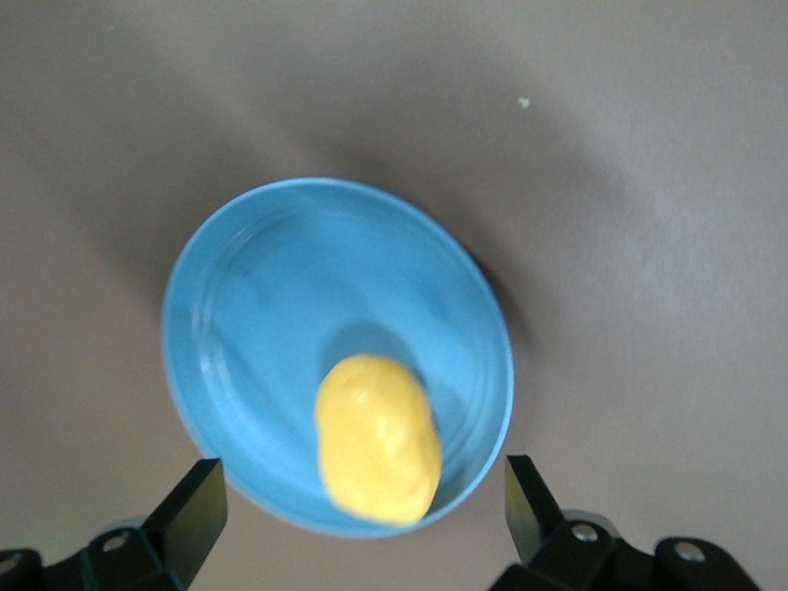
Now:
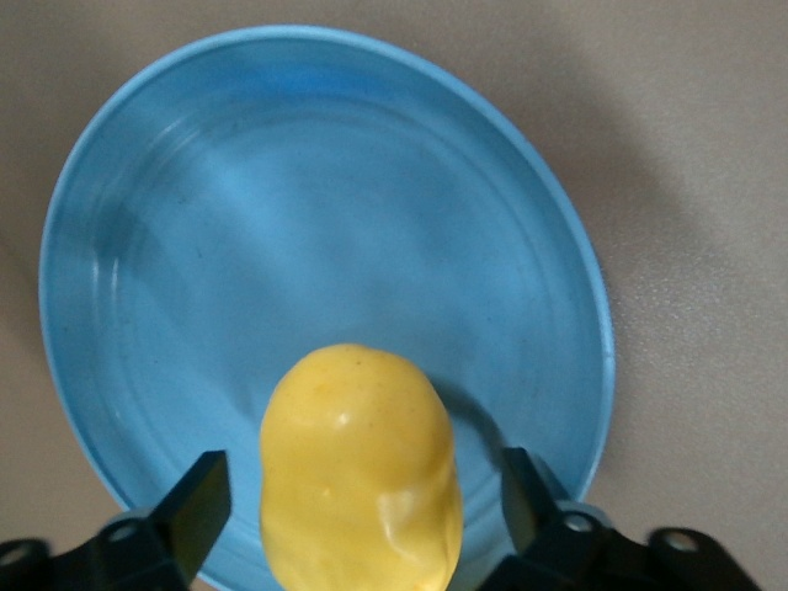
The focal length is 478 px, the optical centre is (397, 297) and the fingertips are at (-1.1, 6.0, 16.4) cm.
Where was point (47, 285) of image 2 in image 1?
[170, 342]
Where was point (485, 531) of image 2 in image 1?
[460, 461]
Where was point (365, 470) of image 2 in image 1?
[375, 424]
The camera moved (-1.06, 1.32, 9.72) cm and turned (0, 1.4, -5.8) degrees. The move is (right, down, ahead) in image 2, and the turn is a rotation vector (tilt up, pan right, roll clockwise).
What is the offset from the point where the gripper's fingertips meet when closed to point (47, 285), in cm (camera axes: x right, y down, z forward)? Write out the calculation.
In image 1: (170, 342)
Lens distortion: small
With the camera's turn undone = (170, 342) rotated by (0, -1.4, 5.8) degrees = (152, 318)
Parallax in x = 152 - 47 = 105 px
Pixels from centre = 152 - 397 = -245 px
Depth = (focal length · move right - pixels from centre · move ahead) / parallax = (478 · (-1.06) - (-245) · 9.72) / 105 = (-506.68 - (-2381.4)) / 105 = 1874.72 / 105 = 17.9 cm
Right of the camera ≈ -13.3 cm
Down from the camera ≈ -0.5 cm
From the fingertips = (right, down, depth) - fingertips = (-13.3, -0.5, 17.9) - (-1.1, 6.0, 16.4) = (-12.2, -6.5, 1.5) cm
Is that point where the fingertips would close? no
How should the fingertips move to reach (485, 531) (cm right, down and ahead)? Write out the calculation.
In image 1: (460, 461)
Lens distortion: small
With the camera's turn undone = (460, 461) rotated by (0, -1.4, 5.8) degrees = (431, 466)
Parallax in y = 466 - 531 = -65 px
Pixels from centre = 466 - 297 = 169 px
Depth = (focal length · move down - pixels from centre · move ahead) / parallax = (478 · 1.32 - 169 · 9.72) / (-65) = (630.96 - 1642.68) / (-65) = -1011.72 / (-65) = 15.6 cm
Right of the camera = (x - centre x) · depth / focal length = (485 - 397) · 15.6 / 478 = 2.9 cm
Down from the camera = (y - centre y) · depth / focal length = (531 - 297) · 15.6 / 478 = 7.6 cm
From the fingertips = (right, down, depth) - fingertips = (2.9, 7.6, 15.6) - (-1.1, 6.0, 16.4) = (4.0, 1.6, -0.8) cm
Is that point where the fingertips would close? maybe
